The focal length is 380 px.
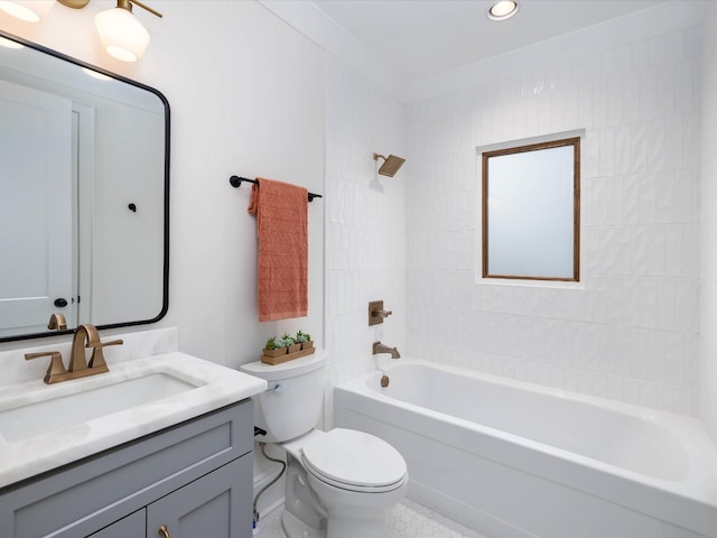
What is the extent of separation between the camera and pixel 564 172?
7.63 feet

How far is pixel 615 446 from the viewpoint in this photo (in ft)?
6.55

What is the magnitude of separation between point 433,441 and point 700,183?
1849 millimetres

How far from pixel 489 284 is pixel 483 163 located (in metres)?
0.84

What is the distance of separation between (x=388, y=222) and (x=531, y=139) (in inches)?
42.4

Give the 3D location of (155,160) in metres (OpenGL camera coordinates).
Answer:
(-0.77, 0.41, -1.43)

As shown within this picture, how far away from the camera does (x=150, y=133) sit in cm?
142

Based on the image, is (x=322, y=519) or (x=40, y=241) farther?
(x=322, y=519)

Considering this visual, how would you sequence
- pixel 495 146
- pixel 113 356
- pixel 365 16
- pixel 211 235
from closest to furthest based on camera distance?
pixel 113 356 → pixel 211 235 → pixel 365 16 → pixel 495 146

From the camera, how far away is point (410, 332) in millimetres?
2932

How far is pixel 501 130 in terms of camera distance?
248 cm

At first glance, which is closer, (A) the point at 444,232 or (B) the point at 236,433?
(B) the point at 236,433

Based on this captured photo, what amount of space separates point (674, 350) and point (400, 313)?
1.63m

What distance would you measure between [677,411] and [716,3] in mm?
1912

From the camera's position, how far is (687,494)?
51.4 inches

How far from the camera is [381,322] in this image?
264 centimetres

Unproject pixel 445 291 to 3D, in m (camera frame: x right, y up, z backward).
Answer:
(0.63, -0.17, -2.74)

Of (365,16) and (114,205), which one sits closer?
(114,205)

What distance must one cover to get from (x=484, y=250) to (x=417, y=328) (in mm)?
776

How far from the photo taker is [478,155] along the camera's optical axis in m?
2.62

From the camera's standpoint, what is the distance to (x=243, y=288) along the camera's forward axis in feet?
5.77

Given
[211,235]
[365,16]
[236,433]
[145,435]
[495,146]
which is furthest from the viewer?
[495,146]

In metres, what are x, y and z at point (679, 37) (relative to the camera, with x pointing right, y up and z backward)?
(1.64, 1.18, -1.92)
